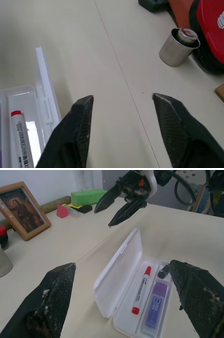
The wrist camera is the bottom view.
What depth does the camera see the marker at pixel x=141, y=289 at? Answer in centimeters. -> 31.0 cm.
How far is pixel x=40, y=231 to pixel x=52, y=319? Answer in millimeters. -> 541 mm.
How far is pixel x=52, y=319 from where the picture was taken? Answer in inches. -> 2.4 in.
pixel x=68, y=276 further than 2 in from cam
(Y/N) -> Y.
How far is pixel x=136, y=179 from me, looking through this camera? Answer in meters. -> 0.248 m.
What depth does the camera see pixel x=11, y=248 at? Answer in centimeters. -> 45.3 cm.
